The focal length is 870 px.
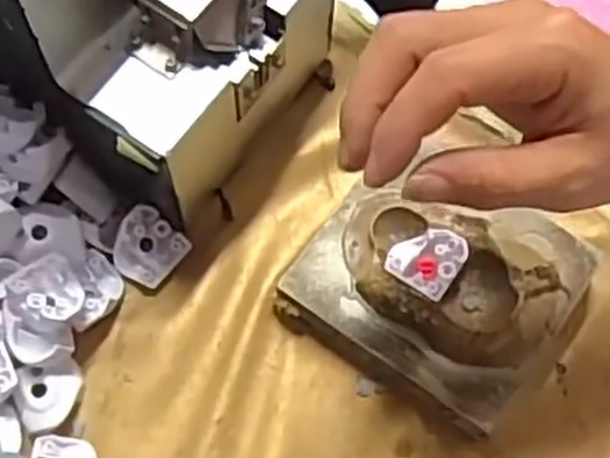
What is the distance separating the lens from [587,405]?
40.0 cm

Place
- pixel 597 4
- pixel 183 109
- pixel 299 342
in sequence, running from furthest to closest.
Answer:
pixel 597 4 → pixel 299 342 → pixel 183 109

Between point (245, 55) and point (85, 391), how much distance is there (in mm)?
167

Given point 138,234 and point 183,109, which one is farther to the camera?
point 138,234

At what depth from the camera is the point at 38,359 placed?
0.39 metres

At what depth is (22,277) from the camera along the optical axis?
39.4 cm

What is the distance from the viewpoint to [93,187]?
1.366 ft

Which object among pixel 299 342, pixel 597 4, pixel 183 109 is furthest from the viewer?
pixel 597 4

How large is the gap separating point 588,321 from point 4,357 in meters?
0.27

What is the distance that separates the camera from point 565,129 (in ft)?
0.91

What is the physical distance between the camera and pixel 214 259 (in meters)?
0.43

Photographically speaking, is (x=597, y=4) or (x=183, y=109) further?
(x=597, y=4)

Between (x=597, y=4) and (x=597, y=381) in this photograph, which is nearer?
(x=597, y=381)

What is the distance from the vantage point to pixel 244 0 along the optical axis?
1.268 feet

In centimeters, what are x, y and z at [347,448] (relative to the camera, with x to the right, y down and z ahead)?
(2.0, 10.0, 38.8)

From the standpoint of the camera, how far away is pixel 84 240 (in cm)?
41.4

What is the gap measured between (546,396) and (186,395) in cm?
16.9

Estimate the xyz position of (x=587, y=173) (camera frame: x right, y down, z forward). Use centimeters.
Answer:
(8.9, -1.6, 27.5)

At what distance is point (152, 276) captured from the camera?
419 millimetres

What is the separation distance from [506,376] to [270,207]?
14.2 centimetres

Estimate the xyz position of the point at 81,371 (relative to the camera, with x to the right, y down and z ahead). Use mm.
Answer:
(-105, 68, 407)

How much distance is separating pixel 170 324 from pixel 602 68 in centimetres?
22.9

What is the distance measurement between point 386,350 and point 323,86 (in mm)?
155
